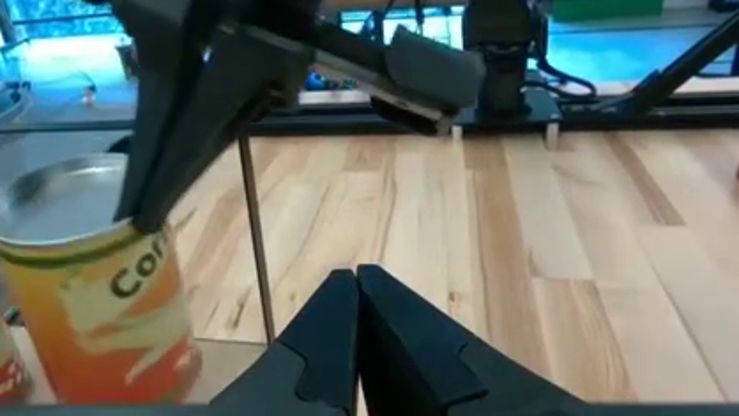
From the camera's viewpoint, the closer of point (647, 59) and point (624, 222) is point (624, 222).
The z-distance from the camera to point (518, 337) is 0.40 meters.
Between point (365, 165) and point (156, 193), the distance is 0.46 meters.
